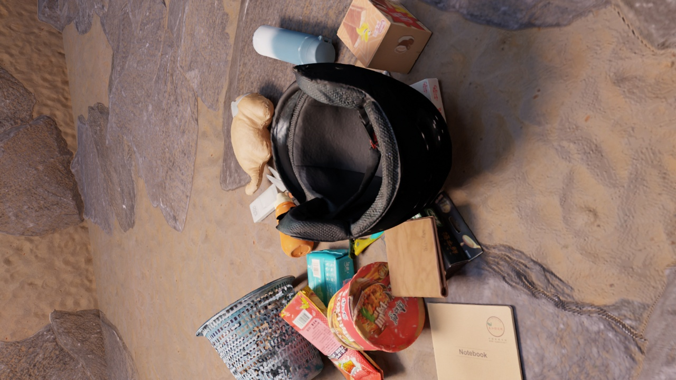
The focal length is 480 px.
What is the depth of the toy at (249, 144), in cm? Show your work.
Opposite edges: (254, 92), (248, 195)
Actual size across the view ~ 23.0 cm
Size in the image = sqrt((254 - 248)**2 + (195 - 92)**2) = 103 px
Distance from the camera = focal length * actual size / size in the image = 480 * 23.0 / 103 = 107.2 cm
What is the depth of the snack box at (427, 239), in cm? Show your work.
Opposite edges: (392, 293), (474, 236)
Actual size across the view ~ 15.2 cm
Size in the image = sqrt((474 - 392)**2 + (293 - 236)**2) = 100 px
Distance from the camera = focal length * actual size / size in the image = 480 * 15.2 / 100 = 73.0 cm
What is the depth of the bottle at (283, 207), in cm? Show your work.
Opposite edges: (276, 195), (306, 255)
Actual size across the view ~ 13.7 cm
Size in the image = sqrt((306 - 276)**2 + (255 - 195)**2) = 67 px
Distance from the camera = focal length * actual size / size in the image = 480 * 13.7 / 67 = 98.1 cm
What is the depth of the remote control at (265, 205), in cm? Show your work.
Opposite edges: (251, 214), (278, 191)
Actual size across the view ~ 8.2 cm
Size in the image = sqrt((278 - 251)**2 + (214 - 191)**2) = 35 px
Distance from the camera = focal length * actual size / size in the image = 480 * 8.2 / 35 = 112.5 cm
